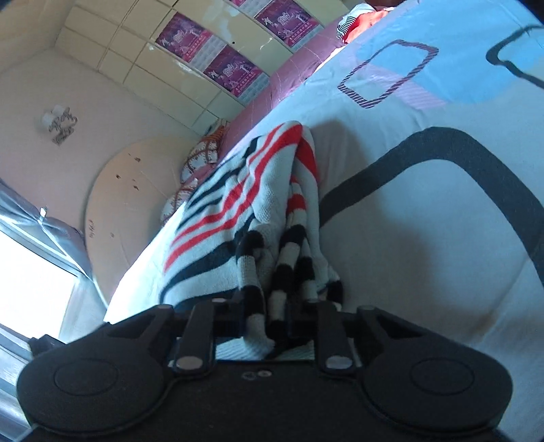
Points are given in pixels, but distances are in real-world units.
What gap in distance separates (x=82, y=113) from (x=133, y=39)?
3.125ft

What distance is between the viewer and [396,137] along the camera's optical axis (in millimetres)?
186

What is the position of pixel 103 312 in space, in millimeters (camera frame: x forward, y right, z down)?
(1188, -932, 450)

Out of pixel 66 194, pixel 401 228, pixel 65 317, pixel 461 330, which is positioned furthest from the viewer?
pixel 66 194

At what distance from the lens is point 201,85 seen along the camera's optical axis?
2.260 metres

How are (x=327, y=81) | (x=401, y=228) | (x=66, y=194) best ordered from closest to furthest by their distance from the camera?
(x=401, y=228), (x=327, y=81), (x=66, y=194)

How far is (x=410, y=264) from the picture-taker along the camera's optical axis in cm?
13.5

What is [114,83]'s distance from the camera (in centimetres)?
203.1

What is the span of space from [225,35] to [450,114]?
255.8 centimetres

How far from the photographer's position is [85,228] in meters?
1.260

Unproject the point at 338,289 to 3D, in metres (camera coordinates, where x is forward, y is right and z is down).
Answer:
(0.157, 0.046, 0.036)

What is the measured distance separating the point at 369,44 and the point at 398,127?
22.7 centimetres

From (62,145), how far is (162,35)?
1.436m

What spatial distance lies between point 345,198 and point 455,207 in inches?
3.78

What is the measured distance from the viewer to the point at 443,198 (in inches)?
5.21

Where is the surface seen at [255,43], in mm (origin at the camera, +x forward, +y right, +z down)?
(1962, -116, -1845)

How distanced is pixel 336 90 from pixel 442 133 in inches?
7.83

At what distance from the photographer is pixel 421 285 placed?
0.124 metres

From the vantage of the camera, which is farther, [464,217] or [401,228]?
[401,228]

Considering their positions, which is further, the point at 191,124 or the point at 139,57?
the point at 191,124

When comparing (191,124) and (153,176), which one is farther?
(191,124)

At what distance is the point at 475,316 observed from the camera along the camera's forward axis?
9.0cm

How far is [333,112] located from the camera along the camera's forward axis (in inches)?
11.10
